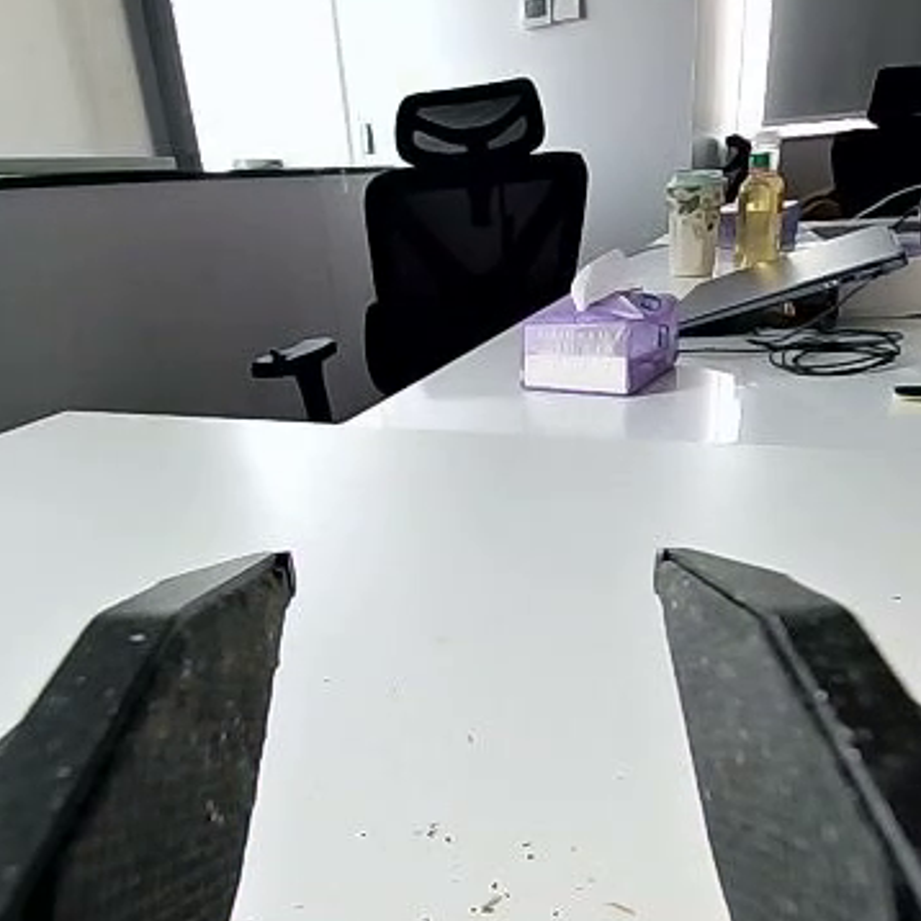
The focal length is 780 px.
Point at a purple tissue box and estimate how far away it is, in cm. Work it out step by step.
Pixel: (618, 343)
Opposite edges: (523, 343), (675, 343)
Span in the image = 675 - 523 = 152 px
Actual span ≈ 12.7 cm
Distance = focal length * actual span / span in the image = 780 * 12.7 / 152 = 65.2 cm
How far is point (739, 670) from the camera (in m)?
0.074
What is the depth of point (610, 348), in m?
0.605
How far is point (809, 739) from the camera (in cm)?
6.1
